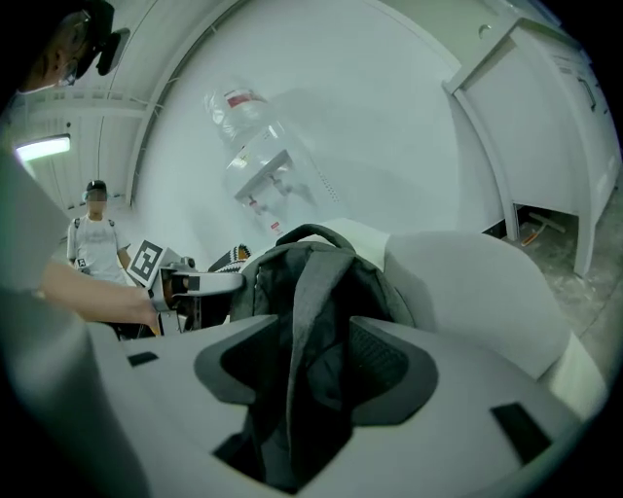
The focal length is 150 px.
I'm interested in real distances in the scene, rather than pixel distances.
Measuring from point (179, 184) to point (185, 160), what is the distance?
0.231 metres

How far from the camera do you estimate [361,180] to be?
60.8 cm

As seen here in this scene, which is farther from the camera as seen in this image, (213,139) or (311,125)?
(213,139)

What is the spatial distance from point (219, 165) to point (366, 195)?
3.101 feet

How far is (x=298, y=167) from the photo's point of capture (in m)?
0.382

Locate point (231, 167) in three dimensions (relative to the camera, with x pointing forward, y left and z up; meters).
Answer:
(0.431, 0.274, 0.260)

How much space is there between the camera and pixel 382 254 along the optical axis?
0.676 feet

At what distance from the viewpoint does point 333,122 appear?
1.831ft

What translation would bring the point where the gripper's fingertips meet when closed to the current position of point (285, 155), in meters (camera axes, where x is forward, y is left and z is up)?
(0.266, 0.065, 0.302)

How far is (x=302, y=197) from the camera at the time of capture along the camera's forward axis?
0.417 metres

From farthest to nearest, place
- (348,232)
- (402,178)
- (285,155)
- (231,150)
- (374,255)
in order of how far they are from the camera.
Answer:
(402,178)
(231,150)
(285,155)
(348,232)
(374,255)

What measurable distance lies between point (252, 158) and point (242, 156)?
0.043 m

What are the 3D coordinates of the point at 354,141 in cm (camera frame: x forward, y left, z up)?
(56.2, -19.3, 45.6)

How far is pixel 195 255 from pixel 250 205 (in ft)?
3.992

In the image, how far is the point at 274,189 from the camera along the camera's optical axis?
424mm

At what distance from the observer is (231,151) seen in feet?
1.645

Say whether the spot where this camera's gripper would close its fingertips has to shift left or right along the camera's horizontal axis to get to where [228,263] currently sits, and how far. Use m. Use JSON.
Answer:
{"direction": "left", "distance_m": 0.566}

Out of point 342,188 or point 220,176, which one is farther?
point 220,176

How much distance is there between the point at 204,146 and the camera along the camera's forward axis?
2.686ft

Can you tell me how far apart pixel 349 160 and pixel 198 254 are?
1.455 meters

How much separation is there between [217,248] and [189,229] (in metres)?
0.424

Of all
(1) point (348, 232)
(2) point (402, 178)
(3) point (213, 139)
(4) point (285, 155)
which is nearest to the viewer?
(1) point (348, 232)

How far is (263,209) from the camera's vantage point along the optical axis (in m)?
0.463

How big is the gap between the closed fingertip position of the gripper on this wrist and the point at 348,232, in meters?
0.179

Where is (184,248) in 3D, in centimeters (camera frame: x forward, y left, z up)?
(124.6, 132.4, -5.1)
